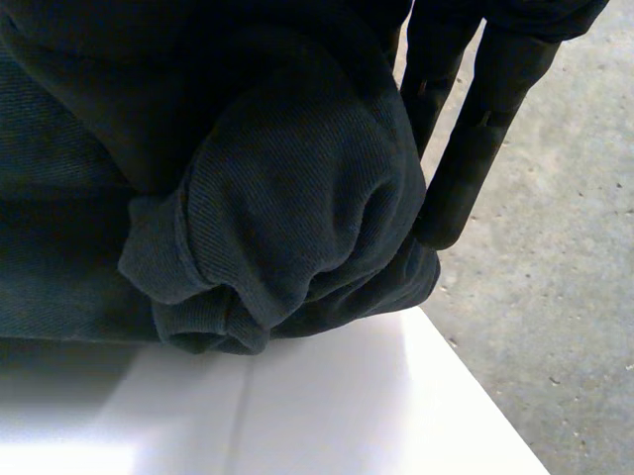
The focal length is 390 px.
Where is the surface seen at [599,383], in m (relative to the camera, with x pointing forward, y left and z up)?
(0.561, -0.415, -0.217)

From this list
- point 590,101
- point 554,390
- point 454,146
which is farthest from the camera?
point 554,390

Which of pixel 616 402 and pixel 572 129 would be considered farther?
pixel 616 402

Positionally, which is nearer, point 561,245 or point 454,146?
point 454,146

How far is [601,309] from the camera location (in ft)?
1.747

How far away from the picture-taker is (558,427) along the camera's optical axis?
576mm

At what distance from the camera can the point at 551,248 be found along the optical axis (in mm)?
509

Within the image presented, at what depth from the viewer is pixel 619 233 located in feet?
1.665

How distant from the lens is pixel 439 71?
0.132 m

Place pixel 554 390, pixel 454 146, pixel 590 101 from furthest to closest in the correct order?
1. pixel 554 390
2. pixel 590 101
3. pixel 454 146

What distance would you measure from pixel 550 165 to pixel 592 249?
0.435 ft

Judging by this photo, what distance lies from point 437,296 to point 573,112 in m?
0.280

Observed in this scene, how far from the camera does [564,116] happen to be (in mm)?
470

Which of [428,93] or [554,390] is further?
[554,390]

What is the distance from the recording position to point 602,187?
493 millimetres

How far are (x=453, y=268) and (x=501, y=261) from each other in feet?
0.214

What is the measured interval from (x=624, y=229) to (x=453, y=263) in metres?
0.231

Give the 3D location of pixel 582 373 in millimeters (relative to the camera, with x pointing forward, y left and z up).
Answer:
(556, -387, -201)

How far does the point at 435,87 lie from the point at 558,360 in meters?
0.561

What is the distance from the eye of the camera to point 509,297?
1.713 feet

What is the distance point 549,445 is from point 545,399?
0.274 feet

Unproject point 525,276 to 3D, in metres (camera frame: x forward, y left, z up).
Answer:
(0.516, -0.282, -0.056)

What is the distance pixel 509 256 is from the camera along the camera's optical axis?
0.509 metres
